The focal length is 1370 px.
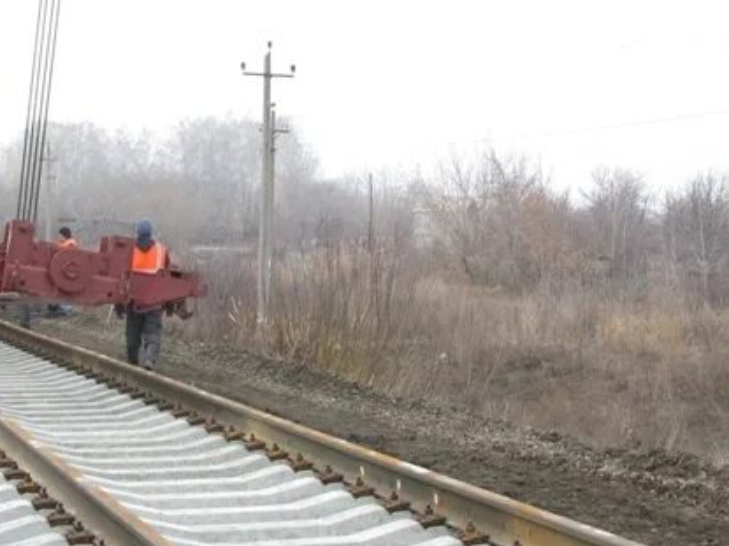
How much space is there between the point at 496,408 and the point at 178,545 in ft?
33.2

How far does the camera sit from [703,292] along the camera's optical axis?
33.9 meters

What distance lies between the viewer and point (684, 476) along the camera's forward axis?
8.64 m

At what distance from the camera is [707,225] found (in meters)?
47.0

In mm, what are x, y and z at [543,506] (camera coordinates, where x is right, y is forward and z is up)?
(876, 7241, -1162)

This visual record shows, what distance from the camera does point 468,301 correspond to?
24980mm

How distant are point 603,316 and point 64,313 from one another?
9.63m

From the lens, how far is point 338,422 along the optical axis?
425 inches

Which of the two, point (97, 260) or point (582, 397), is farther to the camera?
point (582, 397)

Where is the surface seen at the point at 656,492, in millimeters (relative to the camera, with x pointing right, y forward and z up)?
(1558, 7945, -1181)

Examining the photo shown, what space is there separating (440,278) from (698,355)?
9609 millimetres

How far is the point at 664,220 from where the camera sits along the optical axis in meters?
48.7

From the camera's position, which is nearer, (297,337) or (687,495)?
(687,495)

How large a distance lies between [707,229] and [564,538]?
43.1 meters

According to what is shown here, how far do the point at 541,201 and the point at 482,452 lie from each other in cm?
3408

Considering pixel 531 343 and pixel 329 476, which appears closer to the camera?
pixel 329 476

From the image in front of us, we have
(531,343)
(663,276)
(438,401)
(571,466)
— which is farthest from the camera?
(663,276)

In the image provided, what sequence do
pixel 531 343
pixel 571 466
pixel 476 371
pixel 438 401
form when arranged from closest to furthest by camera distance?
1. pixel 571 466
2. pixel 438 401
3. pixel 476 371
4. pixel 531 343

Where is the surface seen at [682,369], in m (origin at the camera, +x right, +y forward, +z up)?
(4.69, 21.76, -1.41)

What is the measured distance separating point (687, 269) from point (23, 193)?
26726 mm

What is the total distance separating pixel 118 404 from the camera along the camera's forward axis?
970cm

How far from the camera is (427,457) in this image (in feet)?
29.5

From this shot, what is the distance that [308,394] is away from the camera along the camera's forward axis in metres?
13.3
